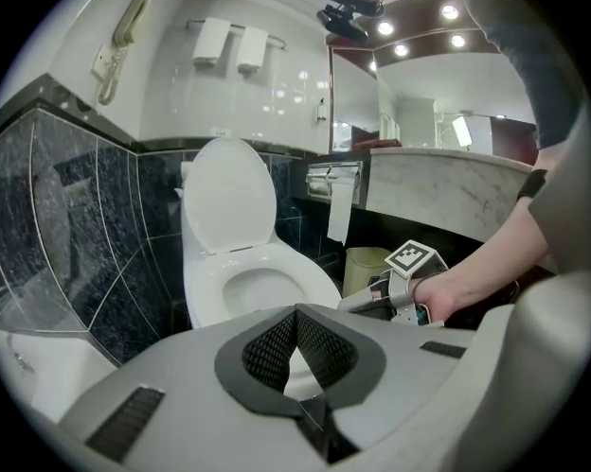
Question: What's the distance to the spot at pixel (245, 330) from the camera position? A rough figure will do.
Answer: 7 centimeters

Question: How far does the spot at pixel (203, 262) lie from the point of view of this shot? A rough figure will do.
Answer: 43 centimeters

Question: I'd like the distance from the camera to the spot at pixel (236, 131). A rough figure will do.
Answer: 61 centimeters

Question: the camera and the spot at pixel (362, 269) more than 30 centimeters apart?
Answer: yes

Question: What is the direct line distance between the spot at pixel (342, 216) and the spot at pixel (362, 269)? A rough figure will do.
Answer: 28 centimeters

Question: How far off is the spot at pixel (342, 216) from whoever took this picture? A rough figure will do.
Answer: 57 centimeters

